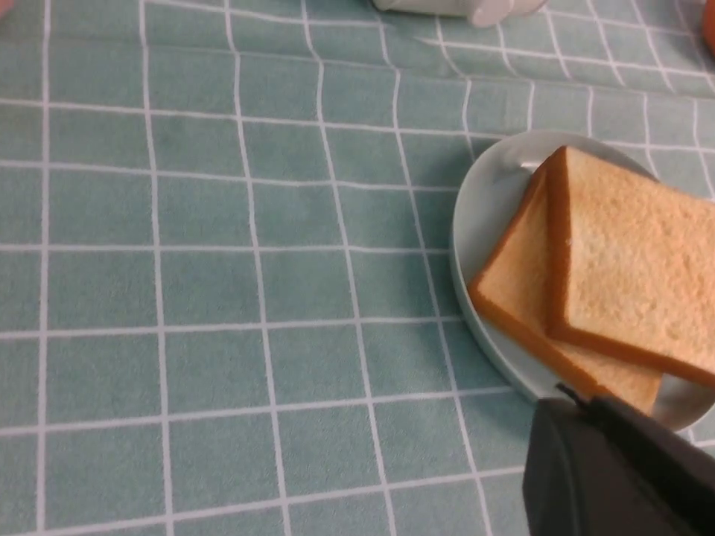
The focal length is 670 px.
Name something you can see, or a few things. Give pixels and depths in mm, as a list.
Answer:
- toast (639,269): 381 mm

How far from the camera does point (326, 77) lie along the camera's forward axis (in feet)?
1.301

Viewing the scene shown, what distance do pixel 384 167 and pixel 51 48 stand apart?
0.604ft

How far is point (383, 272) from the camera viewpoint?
358 millimetres

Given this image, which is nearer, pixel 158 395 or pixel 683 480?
pixel 683 480

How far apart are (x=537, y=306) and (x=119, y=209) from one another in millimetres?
216

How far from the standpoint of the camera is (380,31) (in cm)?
43.3

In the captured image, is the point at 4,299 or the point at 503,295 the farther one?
the point at 503,295

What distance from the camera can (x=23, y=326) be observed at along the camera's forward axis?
268 millimetres

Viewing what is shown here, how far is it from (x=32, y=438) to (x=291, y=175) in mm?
180

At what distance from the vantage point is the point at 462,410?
0.345 meters

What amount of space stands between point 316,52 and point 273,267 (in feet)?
0.482

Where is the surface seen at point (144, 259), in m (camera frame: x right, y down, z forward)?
(-0.098, -0.004, 0.303)

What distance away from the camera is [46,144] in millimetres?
304

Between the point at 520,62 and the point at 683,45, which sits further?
the point at 683,45

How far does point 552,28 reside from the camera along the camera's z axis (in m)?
0.519

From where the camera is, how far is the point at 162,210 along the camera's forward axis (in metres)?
0.316

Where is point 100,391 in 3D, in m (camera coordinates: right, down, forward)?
(-0.106, 0.051, 0.271)
